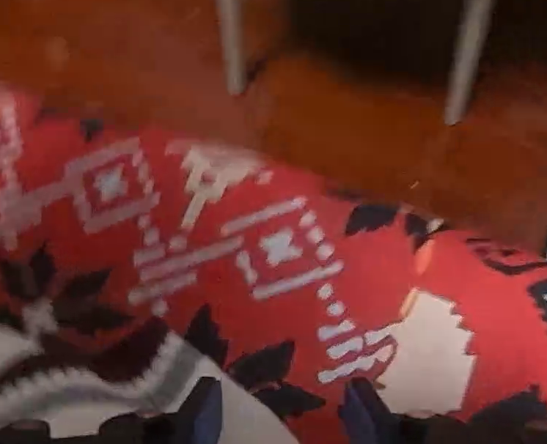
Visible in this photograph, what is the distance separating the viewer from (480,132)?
0.822 m

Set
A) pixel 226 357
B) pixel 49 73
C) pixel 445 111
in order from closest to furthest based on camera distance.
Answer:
pixel 226 357, pixel 445 111, pixel 49 73

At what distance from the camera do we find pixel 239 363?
199 mm

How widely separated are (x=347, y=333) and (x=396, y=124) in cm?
68.6

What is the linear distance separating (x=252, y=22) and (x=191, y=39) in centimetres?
11.5

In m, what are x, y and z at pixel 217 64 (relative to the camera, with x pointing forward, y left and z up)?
(0.919, 0.098, 0.274)

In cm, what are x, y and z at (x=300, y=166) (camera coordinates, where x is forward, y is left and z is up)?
(81.6, -4.1, 8.3)

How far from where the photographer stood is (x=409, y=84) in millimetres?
871

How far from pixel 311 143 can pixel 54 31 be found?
0.599 meters

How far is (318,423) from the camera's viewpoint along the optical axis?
0.612 ft

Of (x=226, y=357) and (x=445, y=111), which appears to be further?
(x=445, y=111)

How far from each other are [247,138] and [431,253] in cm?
65.8

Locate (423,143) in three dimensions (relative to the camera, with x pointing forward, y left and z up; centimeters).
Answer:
(81.9, -23.2, 12.3)

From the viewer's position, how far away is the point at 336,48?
2.996ft

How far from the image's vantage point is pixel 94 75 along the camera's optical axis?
0.937 m

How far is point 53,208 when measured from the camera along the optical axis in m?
0.233

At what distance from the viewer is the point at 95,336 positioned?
8.13 inches

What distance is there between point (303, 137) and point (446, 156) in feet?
0.733

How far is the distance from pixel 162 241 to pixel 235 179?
0.132ft

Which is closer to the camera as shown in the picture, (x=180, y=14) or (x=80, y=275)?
(x=80, y=275)

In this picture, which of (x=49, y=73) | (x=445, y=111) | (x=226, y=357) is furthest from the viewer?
(x=49, y=73)

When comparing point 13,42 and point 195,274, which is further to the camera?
point 13,42

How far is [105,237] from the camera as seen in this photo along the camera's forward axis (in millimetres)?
225
